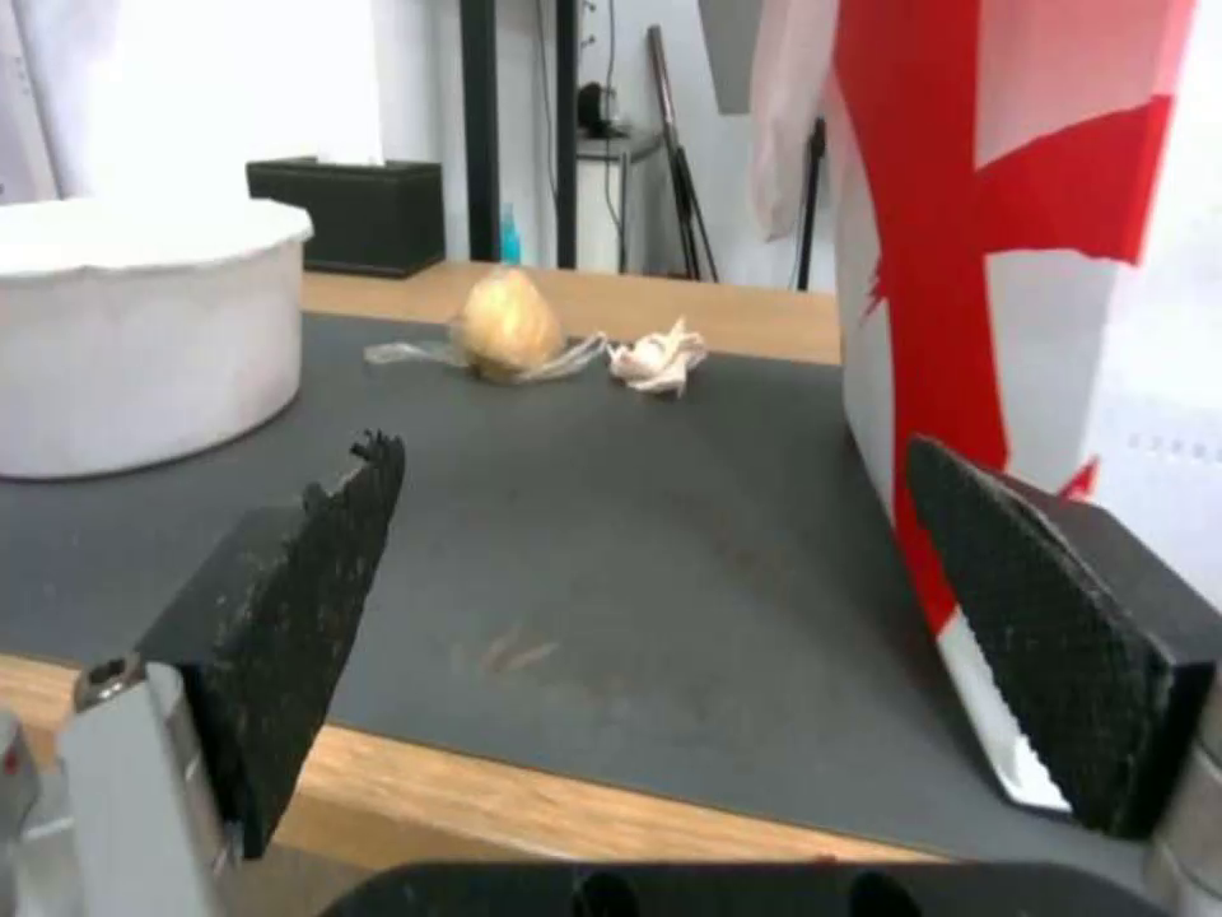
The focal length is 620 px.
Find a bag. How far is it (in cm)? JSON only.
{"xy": [1017, 190], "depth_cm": 19.0}
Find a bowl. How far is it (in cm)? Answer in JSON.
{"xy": [139, 331], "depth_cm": 32.8}
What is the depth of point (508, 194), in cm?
134.6
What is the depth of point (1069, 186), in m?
0.178
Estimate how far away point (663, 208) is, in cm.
289.4
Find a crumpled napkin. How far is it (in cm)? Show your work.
Pixel: (656, 358)
Opposite edges: (620, 380), (705, 347)
Apparent size = sqrt((705 - 620)^2 + (380 - 347)^2) = 91 px
Actual size ≈ 7.5 cm
Distance = focal length * actual size / apparent size = 620 * 7.5 / 91 = 51.1 cm
